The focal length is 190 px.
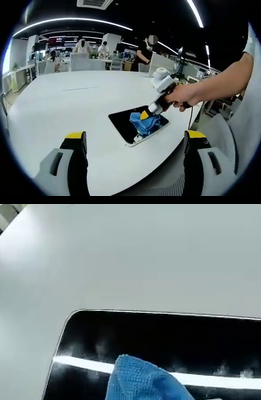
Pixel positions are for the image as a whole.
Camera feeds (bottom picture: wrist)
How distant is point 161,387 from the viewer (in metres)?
0.10

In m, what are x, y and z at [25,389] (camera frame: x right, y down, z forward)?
(-0.123, 0.097, 0.177)

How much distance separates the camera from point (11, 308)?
0.899ft

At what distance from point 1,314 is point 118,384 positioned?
0.924 feet

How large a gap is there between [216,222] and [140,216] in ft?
0.38

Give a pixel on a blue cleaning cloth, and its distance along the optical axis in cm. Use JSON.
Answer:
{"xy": [145, 387], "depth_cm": 10.3}

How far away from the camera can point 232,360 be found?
0.12 meters

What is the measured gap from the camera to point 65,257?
28.2 centimetres

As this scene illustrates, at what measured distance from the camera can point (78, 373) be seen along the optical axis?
16.1cm

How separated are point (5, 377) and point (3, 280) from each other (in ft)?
0.82

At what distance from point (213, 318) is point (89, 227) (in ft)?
0.85

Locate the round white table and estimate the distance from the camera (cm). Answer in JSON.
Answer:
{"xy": [202, 226], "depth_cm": 21.7}

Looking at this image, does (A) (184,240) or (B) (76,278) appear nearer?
(A) (184,240)

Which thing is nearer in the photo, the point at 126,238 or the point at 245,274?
the point at 245,274

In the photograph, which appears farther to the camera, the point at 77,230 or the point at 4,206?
the point at 4,206

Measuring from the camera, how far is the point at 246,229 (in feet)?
0.63

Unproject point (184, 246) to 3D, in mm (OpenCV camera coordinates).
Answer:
(60, -65, 206)

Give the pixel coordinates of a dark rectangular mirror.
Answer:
[174,344]

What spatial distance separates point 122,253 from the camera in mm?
234

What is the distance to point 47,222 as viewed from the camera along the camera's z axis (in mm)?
425
